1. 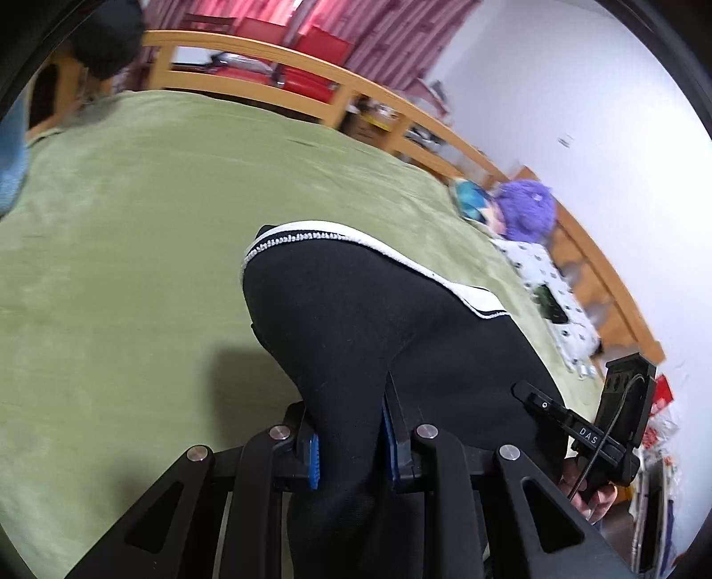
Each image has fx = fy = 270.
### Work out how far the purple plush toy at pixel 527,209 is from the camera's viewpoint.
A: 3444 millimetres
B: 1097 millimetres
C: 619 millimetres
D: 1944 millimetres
B: 1097 millimetres

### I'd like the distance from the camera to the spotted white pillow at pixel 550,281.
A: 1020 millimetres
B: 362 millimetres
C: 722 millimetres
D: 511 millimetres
A: 1020 millimetres

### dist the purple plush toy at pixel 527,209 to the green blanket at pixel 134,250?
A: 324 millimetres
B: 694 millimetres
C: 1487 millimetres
C: 1487 millimetres

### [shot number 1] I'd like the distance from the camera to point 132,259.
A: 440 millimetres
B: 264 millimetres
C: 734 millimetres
B: 264 millimetres

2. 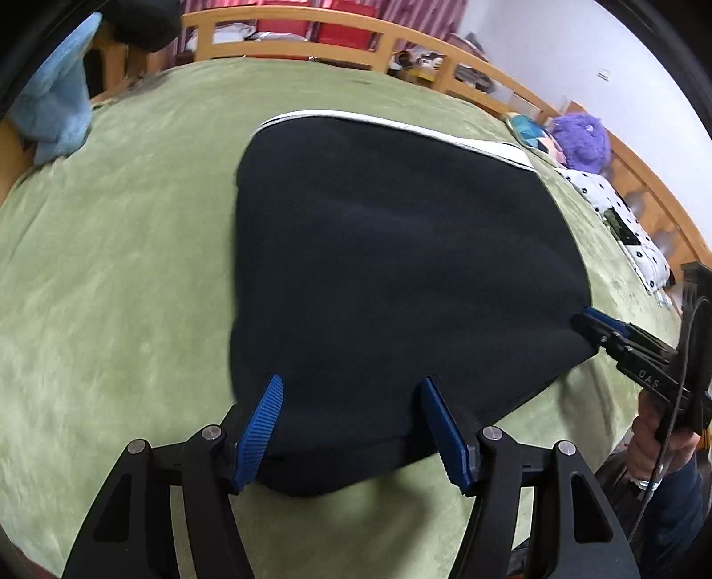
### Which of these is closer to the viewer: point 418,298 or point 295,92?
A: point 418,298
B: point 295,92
A: point 418,298

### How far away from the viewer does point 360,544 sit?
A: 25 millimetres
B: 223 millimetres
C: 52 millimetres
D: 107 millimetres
D: 107 millimetres

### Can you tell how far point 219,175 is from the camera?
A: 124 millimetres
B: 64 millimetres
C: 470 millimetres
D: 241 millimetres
D: 241 millimetres

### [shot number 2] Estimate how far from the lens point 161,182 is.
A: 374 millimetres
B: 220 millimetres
B: 220 millimetres

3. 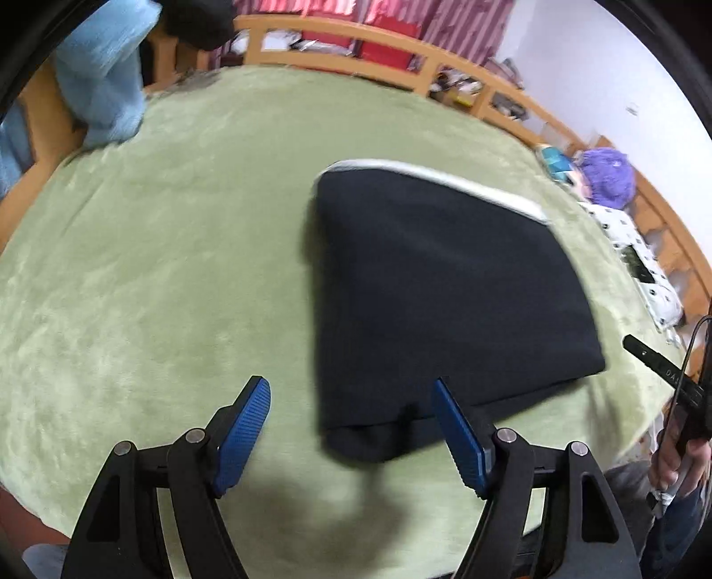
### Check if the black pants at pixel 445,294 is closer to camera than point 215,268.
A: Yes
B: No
A: Yes

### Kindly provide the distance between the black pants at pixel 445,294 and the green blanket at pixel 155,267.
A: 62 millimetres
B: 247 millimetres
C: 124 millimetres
B: 247 millimetres

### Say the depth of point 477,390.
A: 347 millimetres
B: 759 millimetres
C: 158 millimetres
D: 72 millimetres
C: 158 millimetres

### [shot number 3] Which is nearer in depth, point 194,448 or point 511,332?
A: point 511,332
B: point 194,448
B: point 194,448

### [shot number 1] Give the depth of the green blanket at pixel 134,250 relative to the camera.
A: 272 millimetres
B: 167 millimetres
A: 272 millimetres

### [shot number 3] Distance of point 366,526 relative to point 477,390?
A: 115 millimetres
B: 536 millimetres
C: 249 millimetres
A: 115 millimetres

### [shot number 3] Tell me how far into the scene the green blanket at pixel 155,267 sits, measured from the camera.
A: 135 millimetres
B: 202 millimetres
B: 202 millimetres

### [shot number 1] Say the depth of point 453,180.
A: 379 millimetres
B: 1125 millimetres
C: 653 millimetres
B: 1125 millimetres

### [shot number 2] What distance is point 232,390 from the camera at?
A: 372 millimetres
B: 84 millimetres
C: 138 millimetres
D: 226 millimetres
C: 138 millimetres

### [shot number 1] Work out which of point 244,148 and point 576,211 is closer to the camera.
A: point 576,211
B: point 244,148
B: point 244,148

